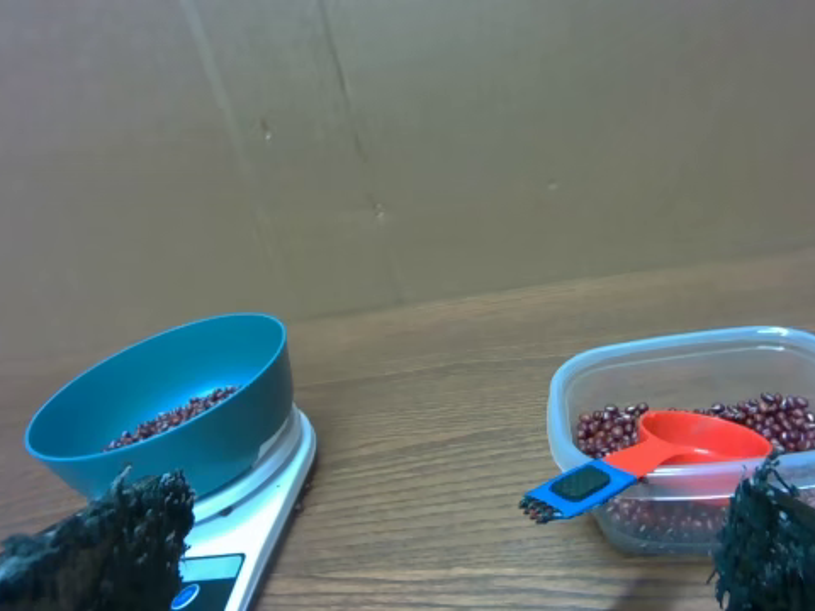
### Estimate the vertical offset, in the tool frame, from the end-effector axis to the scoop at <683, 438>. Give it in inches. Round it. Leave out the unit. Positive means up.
-4

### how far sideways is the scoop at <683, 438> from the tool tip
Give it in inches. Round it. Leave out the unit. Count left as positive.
-4

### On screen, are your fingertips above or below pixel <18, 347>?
below

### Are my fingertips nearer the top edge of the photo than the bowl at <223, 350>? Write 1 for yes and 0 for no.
0

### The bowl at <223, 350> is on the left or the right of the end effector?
left

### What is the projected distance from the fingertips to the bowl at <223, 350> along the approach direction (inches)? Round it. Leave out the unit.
12

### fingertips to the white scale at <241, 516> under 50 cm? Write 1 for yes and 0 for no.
1

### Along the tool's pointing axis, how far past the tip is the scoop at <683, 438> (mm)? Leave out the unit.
157

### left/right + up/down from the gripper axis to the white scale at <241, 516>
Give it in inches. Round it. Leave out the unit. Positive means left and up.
[6, -8]

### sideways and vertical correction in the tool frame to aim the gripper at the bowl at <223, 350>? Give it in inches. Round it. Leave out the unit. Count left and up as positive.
[8, -6]

